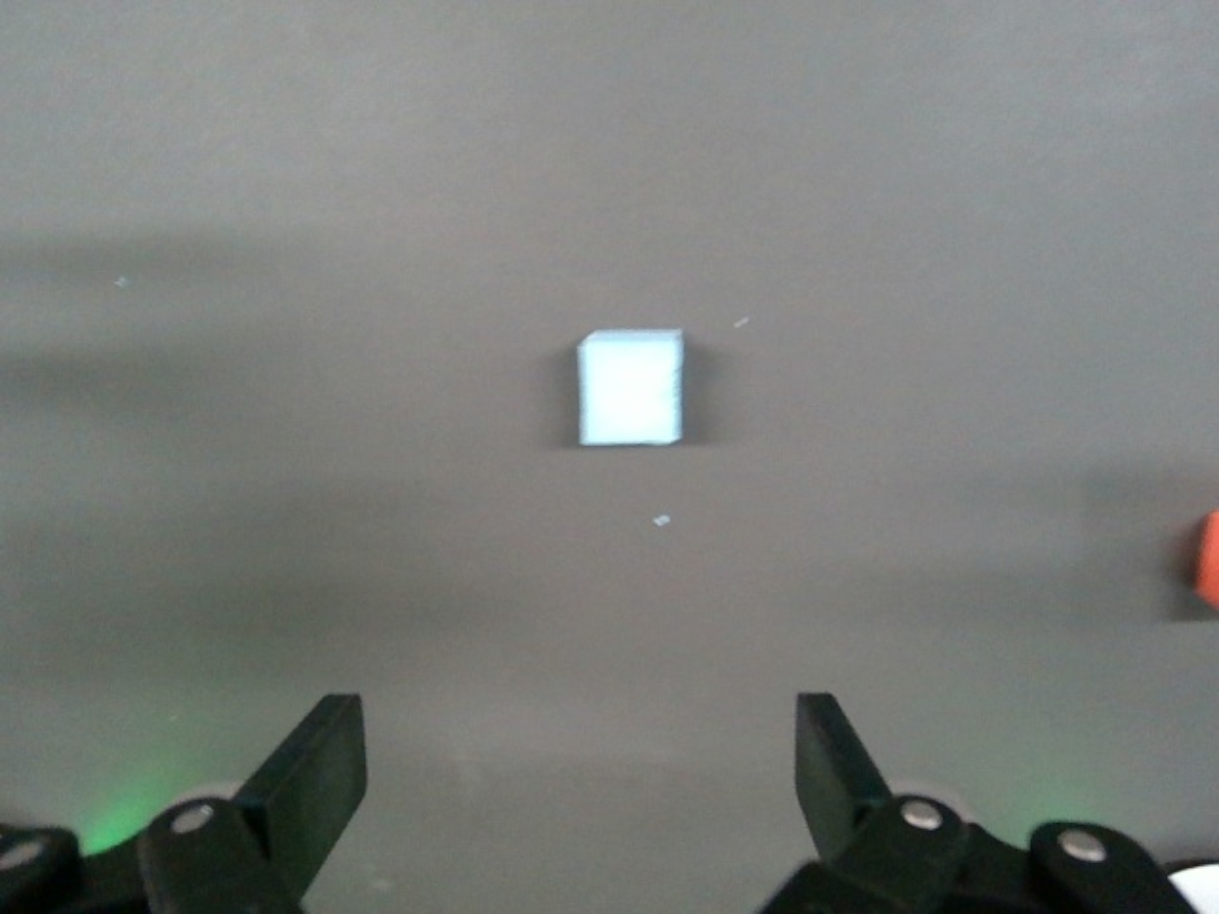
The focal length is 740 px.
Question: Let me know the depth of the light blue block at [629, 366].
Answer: 17.4 inches.

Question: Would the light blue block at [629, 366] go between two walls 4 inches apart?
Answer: Yes.

